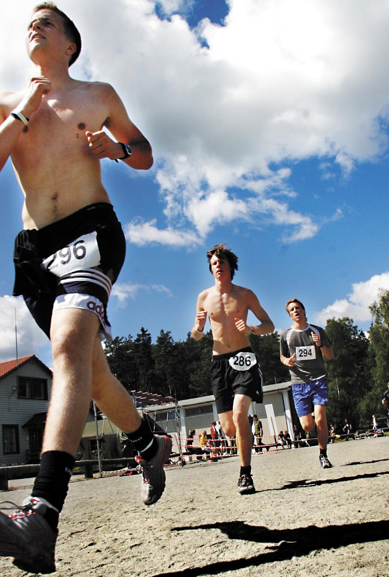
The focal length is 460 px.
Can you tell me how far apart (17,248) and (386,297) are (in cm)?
4254

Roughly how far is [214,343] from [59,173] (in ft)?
10.9

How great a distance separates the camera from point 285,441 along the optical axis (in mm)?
22615

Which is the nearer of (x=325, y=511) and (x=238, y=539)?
(x=238, y=539)

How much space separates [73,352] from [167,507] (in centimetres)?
195

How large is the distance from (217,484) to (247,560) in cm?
323

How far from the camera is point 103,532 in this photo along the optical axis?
8.36 ft

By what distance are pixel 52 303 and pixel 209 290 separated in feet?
11.5

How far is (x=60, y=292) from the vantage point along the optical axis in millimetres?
1981

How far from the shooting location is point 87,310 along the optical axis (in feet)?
6.29

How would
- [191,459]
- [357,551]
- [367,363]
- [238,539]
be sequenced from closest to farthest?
1. [357,551]
2. [238,539]
3. [191,459]
4. [367,363]

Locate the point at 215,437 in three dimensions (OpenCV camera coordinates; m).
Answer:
(1.05, 7.59, 23.38)

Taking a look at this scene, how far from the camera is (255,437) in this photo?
2898 centimetres

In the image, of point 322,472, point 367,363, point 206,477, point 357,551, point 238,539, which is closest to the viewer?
point 357,551

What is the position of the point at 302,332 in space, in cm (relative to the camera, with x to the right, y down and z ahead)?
(153, 62, 648)

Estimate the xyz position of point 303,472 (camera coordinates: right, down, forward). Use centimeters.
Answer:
(124, 210, 523)

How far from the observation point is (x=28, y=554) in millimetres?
1362

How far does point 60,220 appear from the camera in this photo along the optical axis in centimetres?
213

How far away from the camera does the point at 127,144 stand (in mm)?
2671

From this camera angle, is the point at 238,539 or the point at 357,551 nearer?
the point at 357,551

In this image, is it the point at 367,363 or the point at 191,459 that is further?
the point at 367,363

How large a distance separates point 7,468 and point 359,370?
60.6m

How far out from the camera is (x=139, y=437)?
243 centimetres
